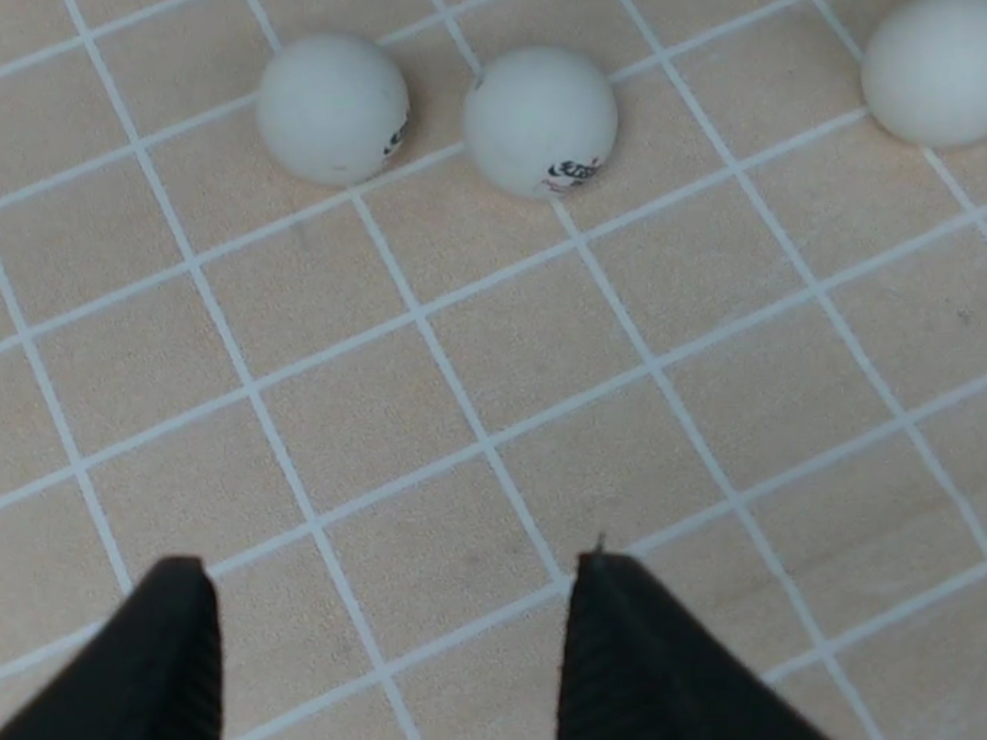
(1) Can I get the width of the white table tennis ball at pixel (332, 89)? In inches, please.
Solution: 1.5 inches.
